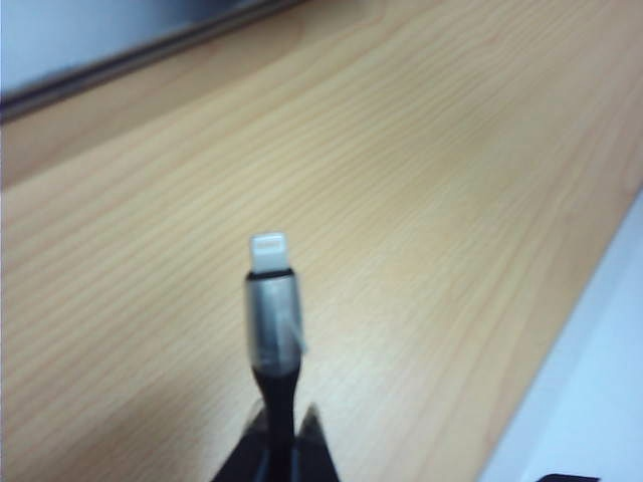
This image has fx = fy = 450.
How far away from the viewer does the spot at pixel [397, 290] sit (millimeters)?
about 187 mm
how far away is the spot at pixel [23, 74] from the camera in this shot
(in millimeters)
about 134 mm
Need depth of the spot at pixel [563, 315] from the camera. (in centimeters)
about 22.4 cm
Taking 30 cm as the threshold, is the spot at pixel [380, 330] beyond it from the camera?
no
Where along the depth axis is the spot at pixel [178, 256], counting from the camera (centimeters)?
about 15.3 cm
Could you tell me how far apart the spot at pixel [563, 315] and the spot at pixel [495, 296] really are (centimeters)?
about 4.2 cm
